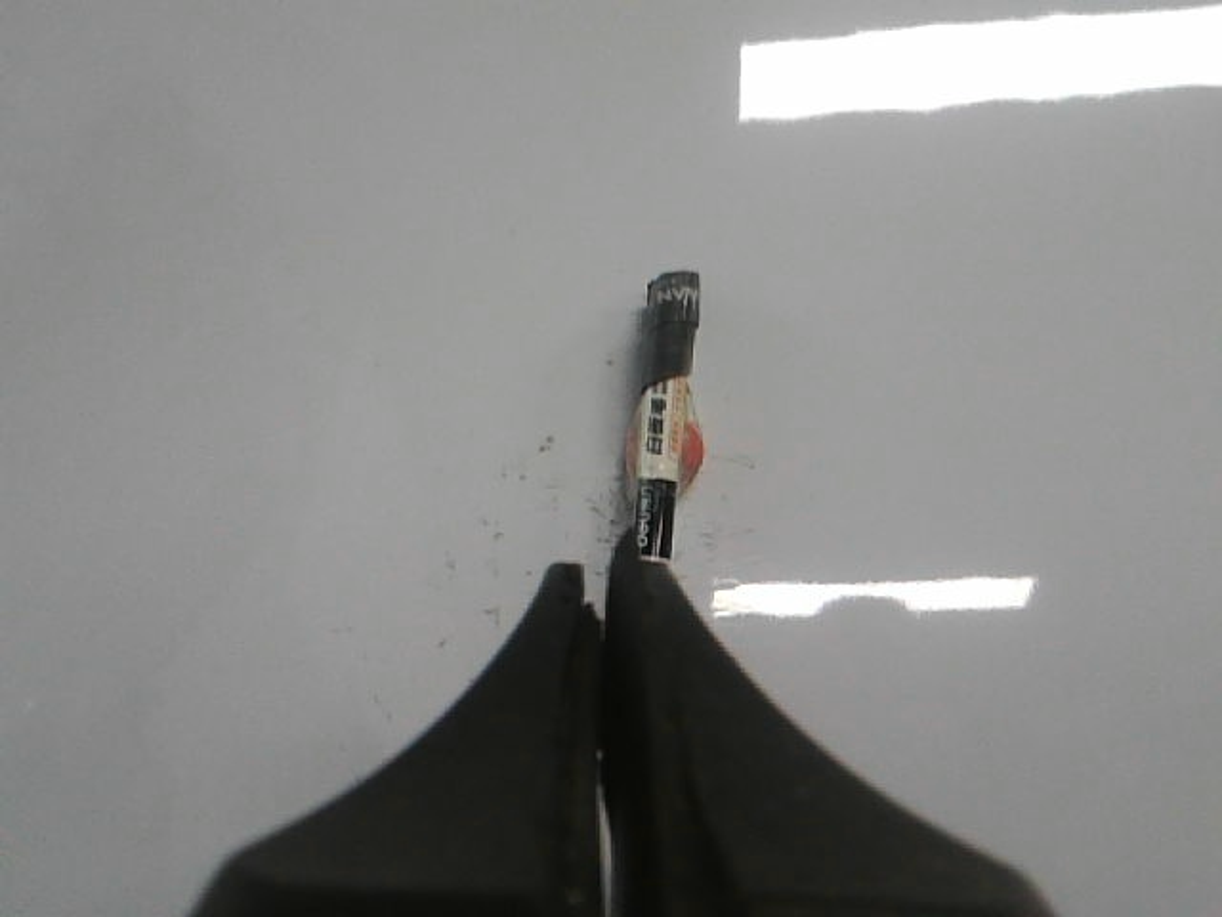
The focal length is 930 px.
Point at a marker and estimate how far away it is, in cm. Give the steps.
Location: (673, 300)
Edges: (639, 414), (689, 417)
Apparent size = √((689 − 639)² + (417 − 414)²) = 50 px
Real size ≈ 1.8 cm
Depth = focal length × real size / apparent size = 930 × 1.8 / 50 = 33.5 cm
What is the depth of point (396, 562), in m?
0.358
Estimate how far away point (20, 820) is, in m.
0.339
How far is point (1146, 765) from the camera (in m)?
0.329
